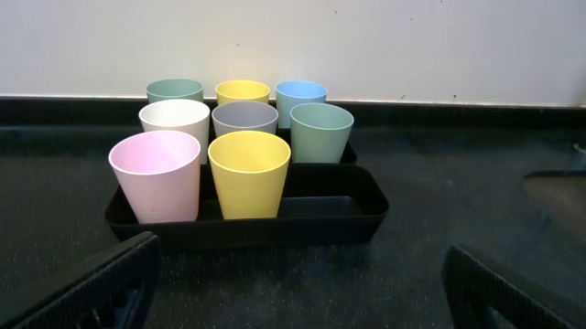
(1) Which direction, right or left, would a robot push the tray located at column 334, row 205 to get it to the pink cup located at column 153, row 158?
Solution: left
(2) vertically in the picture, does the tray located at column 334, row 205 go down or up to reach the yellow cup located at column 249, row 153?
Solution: up
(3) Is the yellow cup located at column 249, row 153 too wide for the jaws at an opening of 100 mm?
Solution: No
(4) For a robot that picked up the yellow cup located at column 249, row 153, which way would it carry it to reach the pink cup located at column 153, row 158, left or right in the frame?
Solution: left
